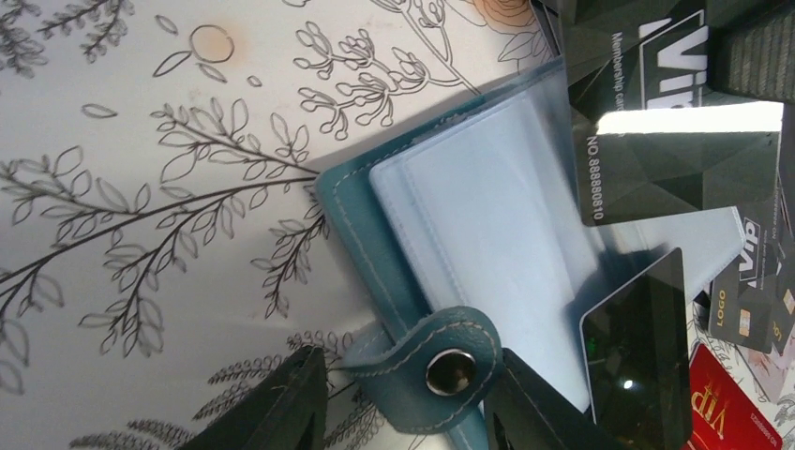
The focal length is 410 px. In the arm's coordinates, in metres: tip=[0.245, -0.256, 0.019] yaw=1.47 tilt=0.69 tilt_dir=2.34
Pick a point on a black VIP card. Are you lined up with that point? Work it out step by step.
Black VIP card: pixel (677, 141)
Spot straight below the gripper: (407, 370)
Gap right in the image ≈ 0.078 m
Gap up in the image ≈ 0.058 m
Image right, in the arm's axes = (cos(yaw), sin(yaw)) = (cos(1.47), sin(1.47)) = (0.101, 0.995)
Image up, in the arm's axes = (-sin(yaw), cos(yaw)) = (-0.995, 0.101)
Move = gap right × image right + gap up × image up = 0.078 × (0.101, 0.995) + 0.058 × (-0.995, 0.101) = (-0.050, 0.083) m
Target = tip + move = (0.245, -0.256) + (-0.050, 0.083) = (0.195, -0.173) m
Length of the move = √((-0.050)² + 0.083²) = 0.097 m
Lined up (within 0.02 m)? 0.097 ≥ 0.02, so no
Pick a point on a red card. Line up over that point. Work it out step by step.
Red card: pixel (732, 427)
Spot straight below the gripper: (407, 370)
Gap right in the image ≈ 0.166 m
Gap up in the image ≈ -0.052 m
Image right, in the arm's axes = (cos(yaw), sin(yaw)) = (cos(1.47), sin(1.47)) = (0.101, 0.995)
Image up, in the arm's axes = (-sin(yaw), cos(yaw)) = (-0.995, 0.101)
Move = gap right × image right + gap up × image up = 0.166 × (0.101, 0.995) + (-0.052) × (-0.995, 0.101) = (0.069, 0.160) m
Target = tip + move = (0.245, -0.256) + (0.069, 0.160) = (0.314, -0.096) m
Length of the move = √(0.069² + 0.160²) = 0.174 m
Lined up already (within 0.02 m)? 0.174 ≥ 0.02, so no
